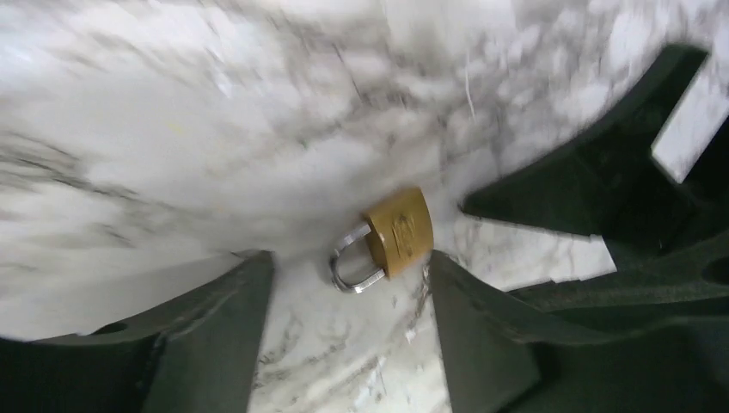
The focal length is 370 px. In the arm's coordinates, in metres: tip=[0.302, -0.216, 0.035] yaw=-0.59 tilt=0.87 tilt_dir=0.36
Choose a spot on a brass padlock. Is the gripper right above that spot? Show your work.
Brass padlock: pixel (395, 228)
Where the gripper would land: (323, 245)
Error right in the image ≈ 0.031 m
Error up in the image ≈ 0.006 m
Image right, in the arm's axes = (cos(yaw), sin(yaw)) = (cos(-0.59), sin(-0.59)) = (0.831, -0.556)
Image up, in the arm's axes = (-sin(yaw), cos(yaw)) = (0.556, 0.831)
Move = error right × image right + error up × image up = 0.031 × (0.831, -0.556) + 0.006 × (0.556, 0.831) = (0.029, -0.012) m
Goal = tip + move = (0.302, -0.216) + (0.029, -0.012) = (0.331, -0.228) m
Distance to move = √(0.029² + (-0.012)²) = 0.031 m
Lined up (within 0.02 m)? 0.031 ≥ 0.02, so no
